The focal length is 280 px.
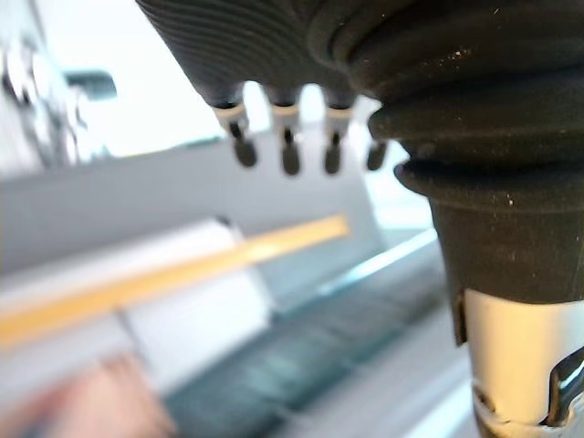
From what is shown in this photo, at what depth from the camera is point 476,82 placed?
0.154 ft

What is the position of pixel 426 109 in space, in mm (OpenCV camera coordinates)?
(23, -21, 51)

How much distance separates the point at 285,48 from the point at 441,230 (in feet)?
0.20

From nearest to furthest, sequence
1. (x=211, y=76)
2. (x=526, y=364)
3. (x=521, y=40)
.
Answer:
(x=521, y=40) → (x=526, y=364) → (x=211, y=76)

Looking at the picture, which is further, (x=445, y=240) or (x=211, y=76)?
(x=211, y=76)

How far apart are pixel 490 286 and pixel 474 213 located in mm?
18

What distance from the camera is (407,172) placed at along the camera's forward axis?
0.07 metres

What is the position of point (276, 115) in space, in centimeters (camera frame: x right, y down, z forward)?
(-1.1, -5.1, 12.7)

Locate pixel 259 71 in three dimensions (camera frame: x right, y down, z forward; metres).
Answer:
(-0.012, -0.047, 0.084)

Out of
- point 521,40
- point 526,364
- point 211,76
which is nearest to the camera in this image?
point 521,40

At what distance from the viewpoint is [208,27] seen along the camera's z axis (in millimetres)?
67

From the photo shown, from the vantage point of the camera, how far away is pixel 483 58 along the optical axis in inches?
1.75

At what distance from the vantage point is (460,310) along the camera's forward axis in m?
0.07

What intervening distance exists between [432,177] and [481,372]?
0.05m

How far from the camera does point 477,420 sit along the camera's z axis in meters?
0.08

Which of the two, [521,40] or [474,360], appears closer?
[521,40]

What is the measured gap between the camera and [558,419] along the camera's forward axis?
65 millimetres

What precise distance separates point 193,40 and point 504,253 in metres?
0.09

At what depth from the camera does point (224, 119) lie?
13.2 cm

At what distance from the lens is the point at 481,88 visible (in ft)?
0.15

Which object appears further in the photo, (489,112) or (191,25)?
(191,25)
